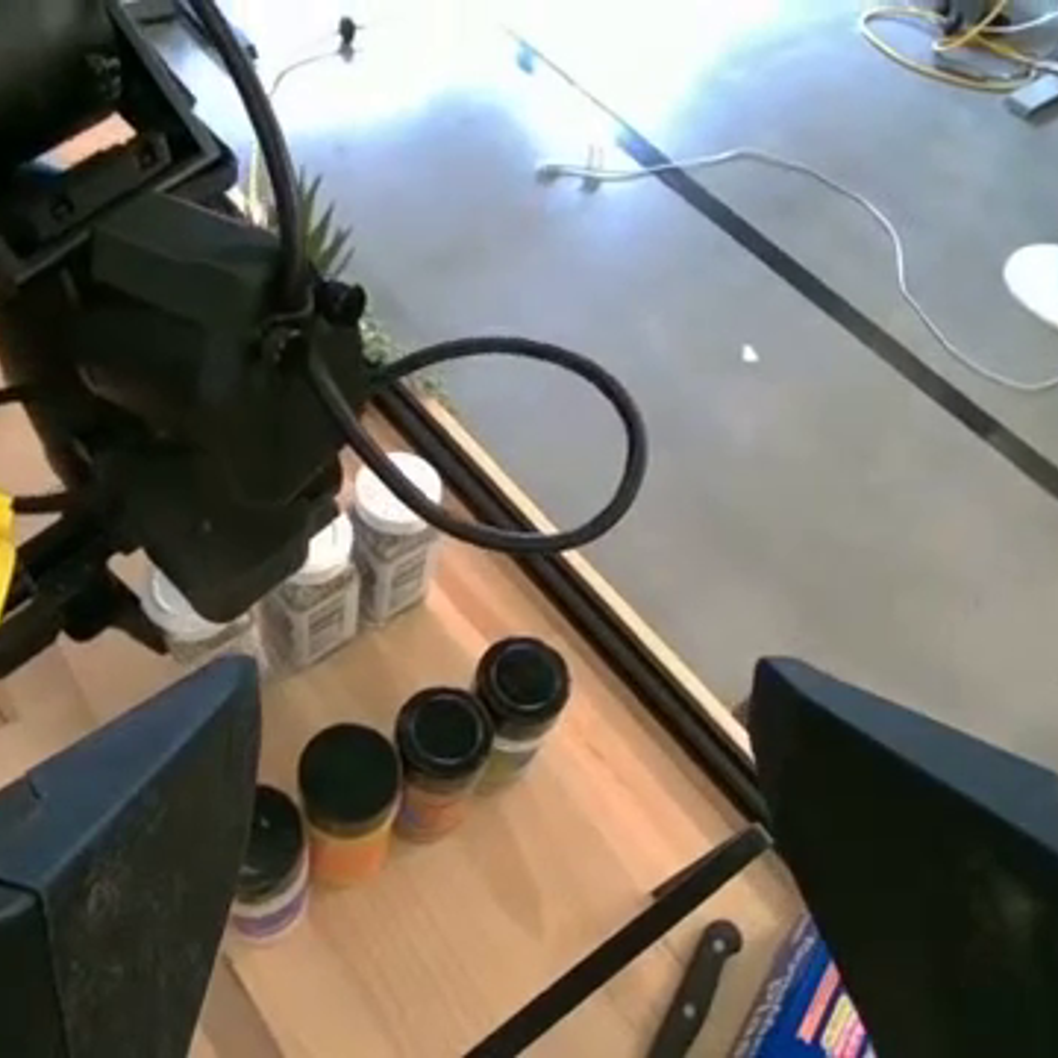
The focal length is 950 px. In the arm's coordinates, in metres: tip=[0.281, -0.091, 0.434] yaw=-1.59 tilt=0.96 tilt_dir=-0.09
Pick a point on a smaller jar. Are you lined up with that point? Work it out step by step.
Smaller jar: pixel (445, 733)
Going straight down, the gripper lands: below the picture
Gap right in the picture ≈ 0.029 m
Gap up in the picture ≈ 0.120 m
Picture right, in the arm's axes = (cos(yaw), sin(yaw)) = (cos(-1.59), sin(-1.59)) = (-0.019, -1.000)
Picture up, in the arm's axes = (-sin(yaw), cos(yaw)) = (1.000, -0.019)
Move = gap right × picture right + gap up × picture up = 0.029 × (-0.019, -1.000) + 0.120 × (1.000, -0.019) = (0.119, -0.031) m
New position = tip + move = (0.281, -0.091) + (0.119, -0.031) = (0.400, -0.122) m
Length of the move = √(0.119² + (-0.031)²) = 0.123 m
Lined up (within 0.02 m)? 0.123 ≥ 0.02, so no
